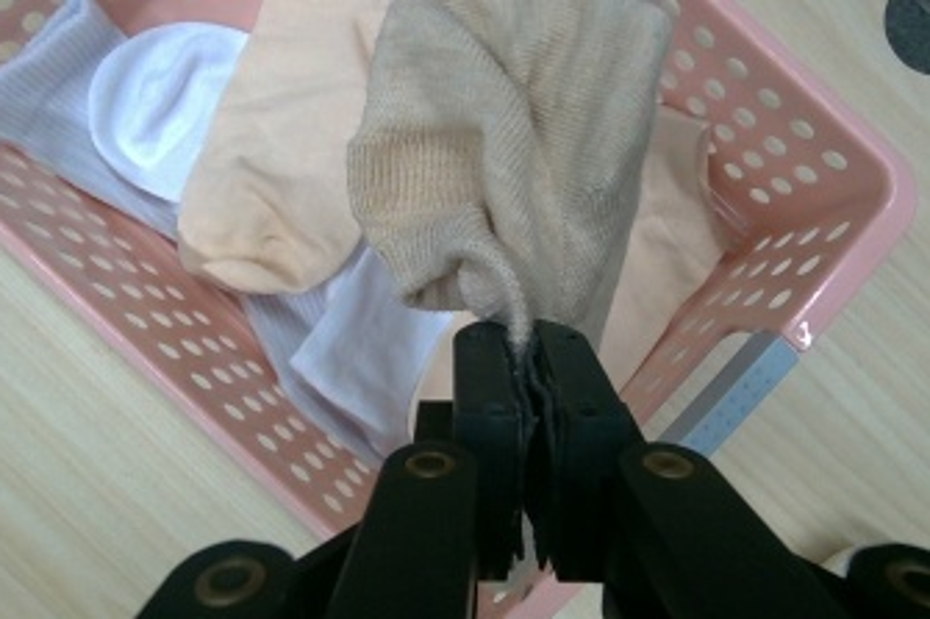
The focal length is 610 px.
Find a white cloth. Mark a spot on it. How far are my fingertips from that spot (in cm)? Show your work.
Where the fingertips would meet: at (510, 368), depth: about 11.2 cm
White cloth: at (162, 76), depth: about 26.0 cm
Ahead = object depth - fingertip depth = 26.0 - 11.2 = 14.8 cm
Right of the fingertips: about -13.9 cm
Down from the fingertips: about -11.8 cm
Straight-line distance = sqrt(ahead^2 + right^2 + down^2) = sqrt(14.8^2 + (-13.9)^2 + (-11.8)^2) = 23.5 cm
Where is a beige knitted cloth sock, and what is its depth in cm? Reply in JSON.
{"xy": [498, 145], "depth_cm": 11.1}
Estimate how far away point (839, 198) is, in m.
0.210
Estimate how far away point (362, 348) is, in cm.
24.2
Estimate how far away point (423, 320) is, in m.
0.260
